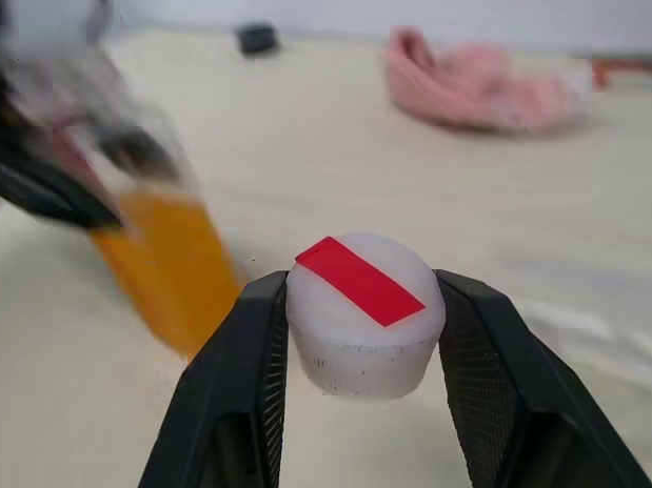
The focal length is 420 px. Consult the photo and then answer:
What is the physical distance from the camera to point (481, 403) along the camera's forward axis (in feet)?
0.23

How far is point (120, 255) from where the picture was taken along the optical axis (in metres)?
0.19

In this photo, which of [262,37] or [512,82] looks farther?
[262,37]

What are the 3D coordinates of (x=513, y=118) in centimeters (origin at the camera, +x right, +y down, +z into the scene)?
(17.6, -11.9, 39.2)

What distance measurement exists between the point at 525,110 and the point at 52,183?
39.9cm

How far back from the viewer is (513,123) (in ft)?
1.27

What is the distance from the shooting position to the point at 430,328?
3.17 inches

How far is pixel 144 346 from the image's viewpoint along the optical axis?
245 mm

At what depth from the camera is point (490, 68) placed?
43.2cm

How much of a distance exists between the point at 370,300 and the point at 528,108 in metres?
0.40

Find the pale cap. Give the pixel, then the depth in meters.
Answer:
(364, 307), 0.082 meters

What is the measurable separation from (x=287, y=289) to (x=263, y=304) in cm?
1.3

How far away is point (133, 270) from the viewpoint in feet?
0.64

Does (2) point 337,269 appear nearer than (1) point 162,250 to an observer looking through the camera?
Yes

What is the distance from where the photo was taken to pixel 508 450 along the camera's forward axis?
0.206ft

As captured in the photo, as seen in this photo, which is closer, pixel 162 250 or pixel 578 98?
pixel 162 250

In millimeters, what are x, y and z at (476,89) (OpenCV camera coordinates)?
(150, -154, 414)

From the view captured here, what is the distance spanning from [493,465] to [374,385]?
0.97 inches
